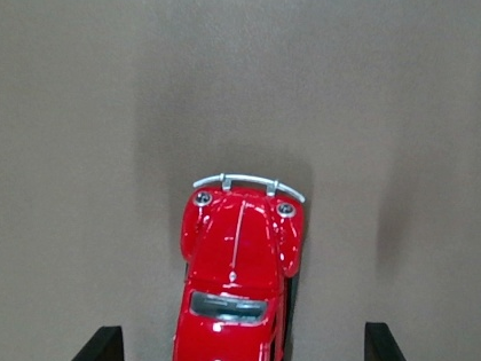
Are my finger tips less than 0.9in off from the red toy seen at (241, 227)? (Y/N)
N
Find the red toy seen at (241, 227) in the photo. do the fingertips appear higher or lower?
lower
